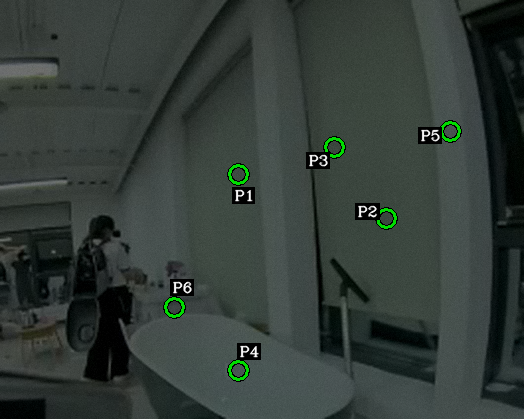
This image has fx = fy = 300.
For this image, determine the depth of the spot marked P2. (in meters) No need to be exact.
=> Roughly 1.3 meters from the viewpoint.
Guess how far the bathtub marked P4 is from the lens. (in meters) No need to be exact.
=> 1.5 meters, roughly.
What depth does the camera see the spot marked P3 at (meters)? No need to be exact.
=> It's roughly 1.5 meters from the lens.
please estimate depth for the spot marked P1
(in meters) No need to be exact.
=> Its depth is about 2.3 meters.
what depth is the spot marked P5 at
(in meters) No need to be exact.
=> It's 0.8 meters away.
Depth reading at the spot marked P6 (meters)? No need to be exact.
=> Somewhere near 2.2 meters.
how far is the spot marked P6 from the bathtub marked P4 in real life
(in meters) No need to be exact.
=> 0.9 meters
